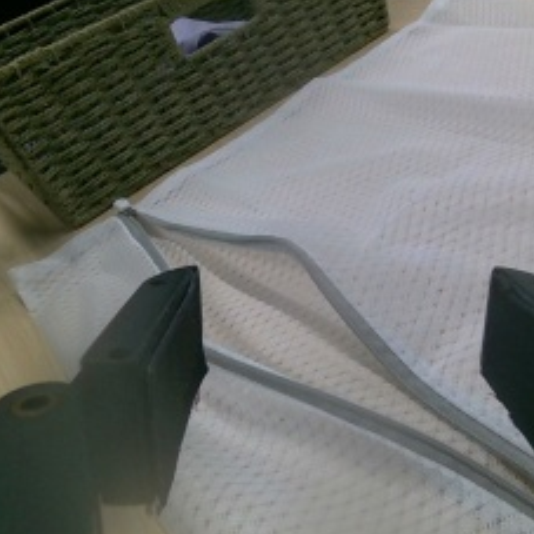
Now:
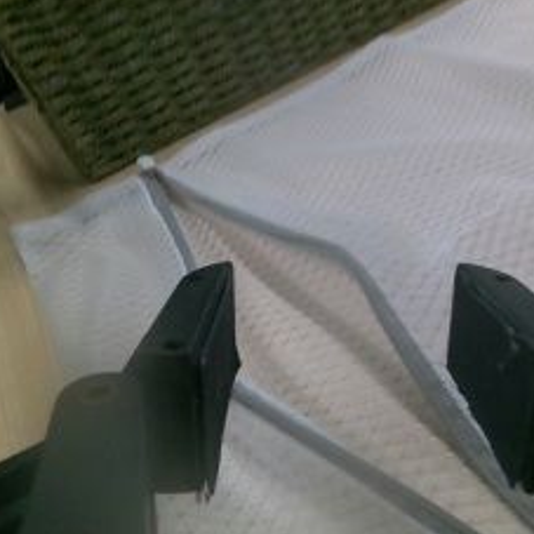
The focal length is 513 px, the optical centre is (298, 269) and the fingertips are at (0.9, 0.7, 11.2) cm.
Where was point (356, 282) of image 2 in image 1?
[306, 272]
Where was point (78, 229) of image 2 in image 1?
[67, 266]
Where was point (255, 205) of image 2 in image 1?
[218, 226]
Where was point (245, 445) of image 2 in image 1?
[227, 403]
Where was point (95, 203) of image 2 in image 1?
[80, 243]
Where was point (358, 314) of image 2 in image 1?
[310, 296]
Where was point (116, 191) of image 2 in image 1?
[97, 231]
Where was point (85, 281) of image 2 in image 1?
[80, 306]
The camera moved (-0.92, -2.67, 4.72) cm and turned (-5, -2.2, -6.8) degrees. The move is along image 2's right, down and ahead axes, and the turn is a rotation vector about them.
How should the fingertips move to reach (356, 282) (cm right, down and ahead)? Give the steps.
In image 1: (306, 272)
Lens distortion: small
Without the rotation = (306, 272) rotated by (5, 2.2, 6.8) degrees = (328, 229)
Parallax in y = 229 - 282 = -53 px
Pixels from centre = 229 - 269 = -40 px
Depth = (focal length × move down - pixels from centre × move ahead) / parallax = (513 × (-2.67) - (-40) × 4.72) / (-53) = (-1369.71 - (-188.8)) / (-53) = -1180.91 / (-53) = 22.3 cm
Right of the camera = (x - centre x) × depth / focal length = (356 - 298) × 22.3 / 513 = 2.5 cm
Down from the camera = (y - centre y) × depth / focal length = (282 - 269) × 22.3 / 513 = 0.6 cm
From the fingertips = (right, down, depth) - fingertips = (2.5, 0.6, 22.3) - (0.9, 0.7, 11.2) = (1.6, -0.1, 11.1) cm
Between the fingers? no
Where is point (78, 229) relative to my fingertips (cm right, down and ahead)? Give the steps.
In image 1: (67, 266)
Lens distortion: small
Without the rotation = (67, 266) rotated by (5, 2.2, 6.8) degrees = (93, 196)
Parallax in y = 196 - 229 = -33 px
Pixels from centre = 196 - 269 = -73 px
Depth = (focal length × move down - pixels from centre × move ahead) / parallax = (513 × (-2.67) - (-73) × 4.72) / (-33) = (-1369.71 - (-344.56)) / (-33) = -1025.15 / (-33) = 31.1 cm
Right of the camera = (x - centre x) × depth / focal length = (78 - 298) × 31.1 / 513 = -13.3 cm
Down from the camera = (y - centre y) × depth / focal length = (229 - 269) × 31.1 / 513 = -2.4 cm
From the fingertips = (right, down, depth) - fingertips = (-13.3, -2.4, 31.1) - (0.9, 0.7, 11.2) = (-14.2, -3.1, 19.9) cm
Between the fingers? no
